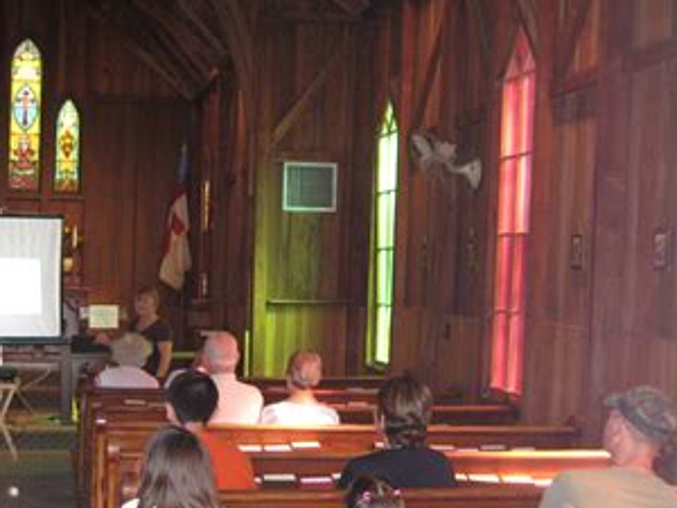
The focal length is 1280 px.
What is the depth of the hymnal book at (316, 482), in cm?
500.8
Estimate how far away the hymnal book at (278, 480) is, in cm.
494.9
